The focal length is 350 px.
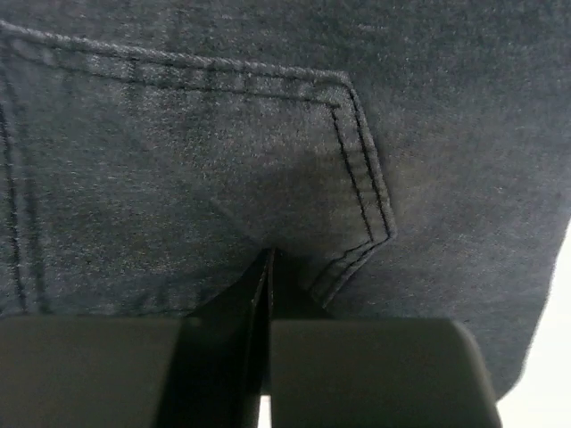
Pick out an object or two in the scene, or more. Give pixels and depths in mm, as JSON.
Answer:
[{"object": "trousers", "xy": [268, 134], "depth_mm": 113}]

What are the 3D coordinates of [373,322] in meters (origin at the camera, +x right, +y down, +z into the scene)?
(0.009, 0.010, 0.034)

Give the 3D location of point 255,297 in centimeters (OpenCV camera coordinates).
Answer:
(-0.8, 2.1, 9.4)

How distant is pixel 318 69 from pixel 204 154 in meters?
0.045

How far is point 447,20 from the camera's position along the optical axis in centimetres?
11.1

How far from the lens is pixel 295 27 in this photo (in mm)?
106

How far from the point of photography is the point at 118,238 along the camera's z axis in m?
0.119

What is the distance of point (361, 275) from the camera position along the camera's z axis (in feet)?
0.445

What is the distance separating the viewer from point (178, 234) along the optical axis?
12.1 centimetres

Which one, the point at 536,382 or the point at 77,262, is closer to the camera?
the point at 77,262

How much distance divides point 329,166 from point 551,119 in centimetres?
8.3

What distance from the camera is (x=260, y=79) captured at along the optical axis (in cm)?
10.8

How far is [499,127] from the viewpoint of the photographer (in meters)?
0.124

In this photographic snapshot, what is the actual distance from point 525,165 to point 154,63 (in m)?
0.134

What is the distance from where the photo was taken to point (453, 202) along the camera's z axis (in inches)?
5.15

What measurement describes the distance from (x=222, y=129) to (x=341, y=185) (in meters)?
0.044

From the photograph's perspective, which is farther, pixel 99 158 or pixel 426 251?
pixel 426 251

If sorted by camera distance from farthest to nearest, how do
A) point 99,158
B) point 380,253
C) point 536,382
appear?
point 536,382
point 380,253
point 99,158
